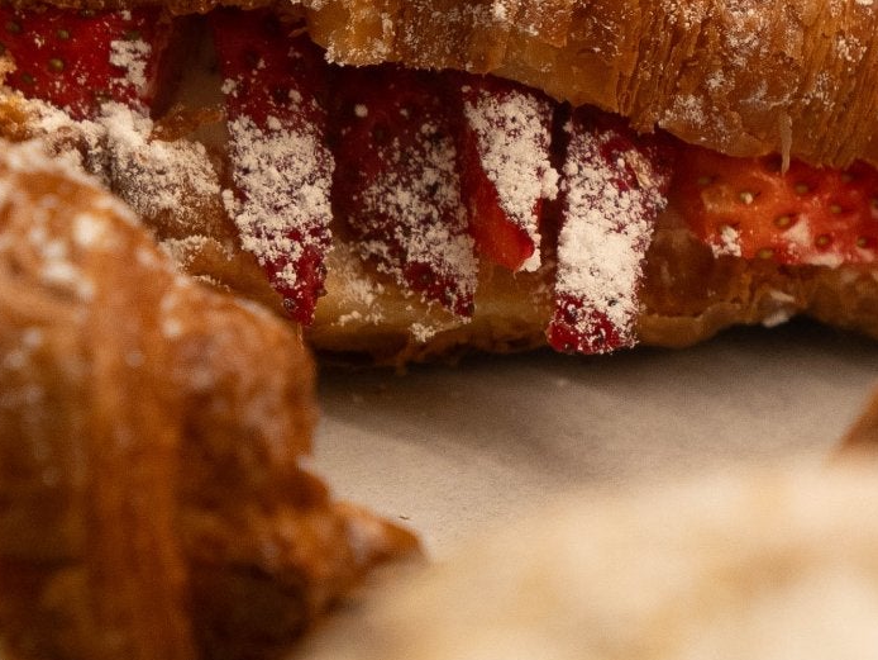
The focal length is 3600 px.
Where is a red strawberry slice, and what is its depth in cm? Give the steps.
Location: (277, 153)
Edge pixels: (256, 14), (302, 324)
Span in pixels = √((302 - 256)² + (324 - 14)²) = 313 px
True span ≈ 2.7 cm
Depth = focal length · true span / span in pixels = 3600 · 2.7 / 313 = 31.1 cm
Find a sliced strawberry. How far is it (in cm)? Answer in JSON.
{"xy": [815, 208], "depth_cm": 31.8}
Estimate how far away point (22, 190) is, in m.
0.27
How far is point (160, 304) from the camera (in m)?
0.27
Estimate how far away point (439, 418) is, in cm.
31.7
